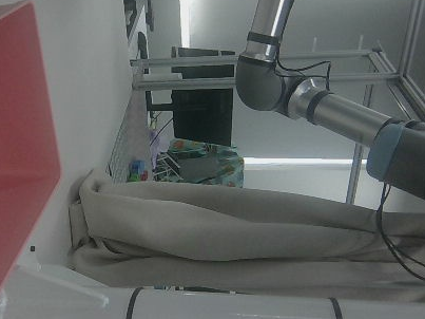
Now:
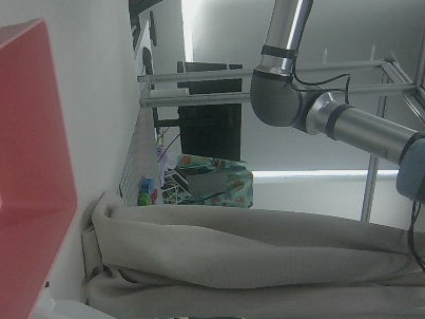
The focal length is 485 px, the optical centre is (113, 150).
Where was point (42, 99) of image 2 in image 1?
[29, 75]
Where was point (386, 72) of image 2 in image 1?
[372, 61]
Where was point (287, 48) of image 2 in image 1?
[271, 35]
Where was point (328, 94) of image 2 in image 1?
[310, 80]
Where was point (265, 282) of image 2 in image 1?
[239, 255]
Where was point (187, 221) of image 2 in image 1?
[169, 197]
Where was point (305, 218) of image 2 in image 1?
[280, 196]
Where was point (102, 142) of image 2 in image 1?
[92, 121]
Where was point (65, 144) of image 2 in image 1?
[50, 117]
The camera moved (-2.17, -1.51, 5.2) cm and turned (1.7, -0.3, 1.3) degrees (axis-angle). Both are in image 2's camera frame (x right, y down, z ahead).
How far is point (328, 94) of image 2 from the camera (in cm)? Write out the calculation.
In image 1: (310, 80)
Lens distortion: small
Without the rotation = (310, 80) rotated by (-1.7, 0.3, -1.3) degrees = (311, 90)
Disparity in x = 311 − 328 = -17 px
Pixels from centre = 311 − 113 = 198 px
Depth = (focal length × move right − pixels from centre × move ahead) / disparity = (485 × (-2.17) − 198 × 5.2) / (-17) = (-1052.45 − 1029.6) / (-17) = -2082.05 / (-17) = 122.5 cm
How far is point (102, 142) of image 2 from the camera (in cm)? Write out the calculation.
In image 1: (92, 121)
Lens distortion: small
Without the rotation = (92, 121) rotated by (-1.7, 0.3, -1.3) degrees = (94, 136)
Disparity in x = 94 − 102 = -8 px, too small to triangulate
Depth ≈ 118.6 cm
